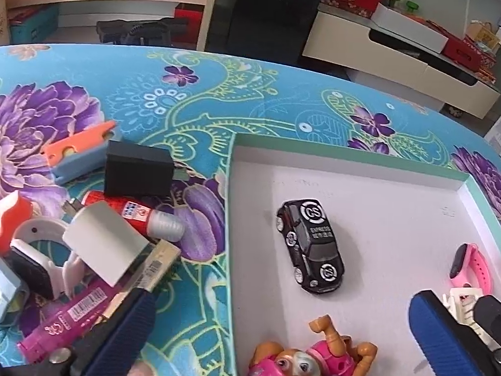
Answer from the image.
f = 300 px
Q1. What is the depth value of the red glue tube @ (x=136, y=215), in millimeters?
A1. 189 mm.

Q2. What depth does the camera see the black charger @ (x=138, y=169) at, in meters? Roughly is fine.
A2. 0.19 m.

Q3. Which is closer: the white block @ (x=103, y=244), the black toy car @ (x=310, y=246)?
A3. The white block.

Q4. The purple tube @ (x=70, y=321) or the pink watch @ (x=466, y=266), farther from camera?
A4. The pink watch.

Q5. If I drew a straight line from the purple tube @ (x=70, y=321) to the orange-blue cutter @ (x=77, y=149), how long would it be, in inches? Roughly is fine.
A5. 5 in.

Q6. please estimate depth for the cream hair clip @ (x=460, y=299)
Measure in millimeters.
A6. 202 mm.

